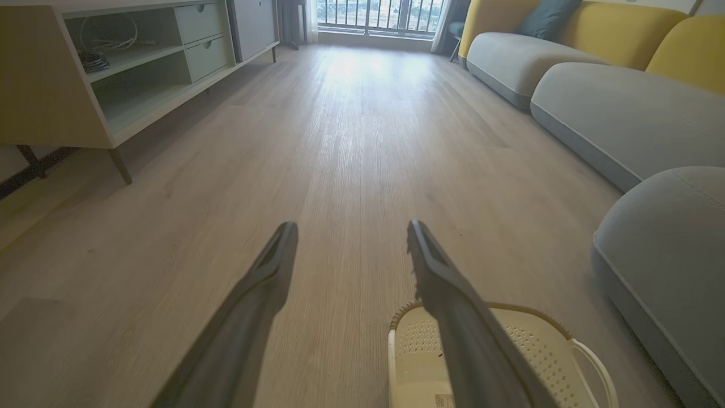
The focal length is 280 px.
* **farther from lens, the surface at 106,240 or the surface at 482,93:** The surface at 482,93.
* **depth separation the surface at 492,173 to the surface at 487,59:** 39.0 inches.
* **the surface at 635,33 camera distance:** 58.9 inches.
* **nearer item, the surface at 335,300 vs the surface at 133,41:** The surface at 335,300.
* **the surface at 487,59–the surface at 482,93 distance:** 12.2 inches.
